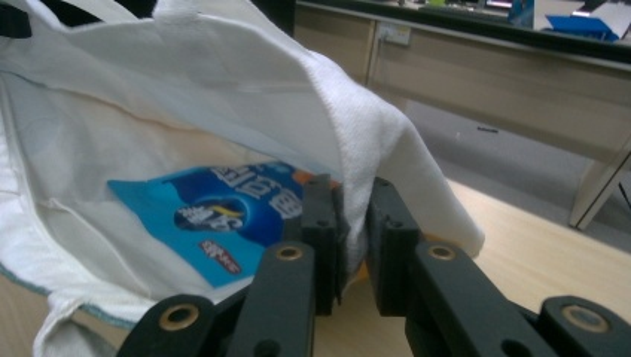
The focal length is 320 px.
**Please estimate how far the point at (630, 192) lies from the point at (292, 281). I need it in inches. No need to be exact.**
about 83 in

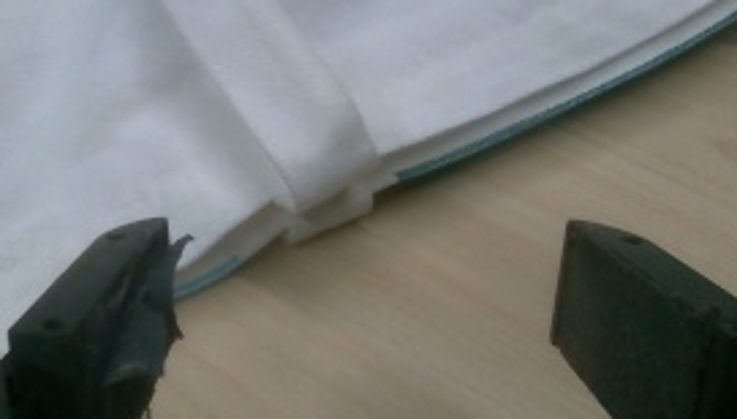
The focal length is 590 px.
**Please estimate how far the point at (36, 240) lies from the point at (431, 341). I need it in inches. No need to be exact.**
about 4 in

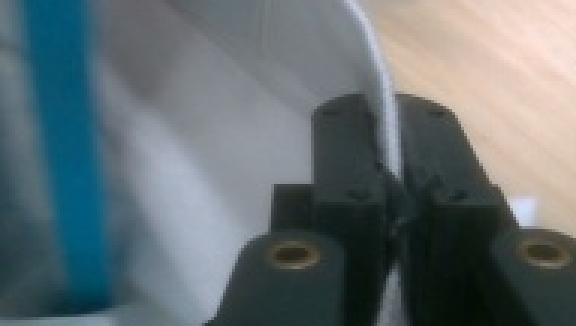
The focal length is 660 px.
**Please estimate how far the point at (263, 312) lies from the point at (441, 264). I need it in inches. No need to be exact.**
about 1 in

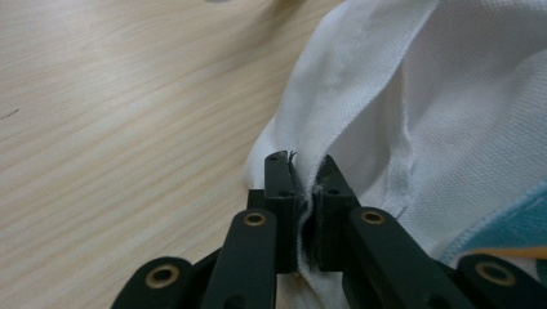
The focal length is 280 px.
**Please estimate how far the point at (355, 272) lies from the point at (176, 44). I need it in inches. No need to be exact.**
about 7 in

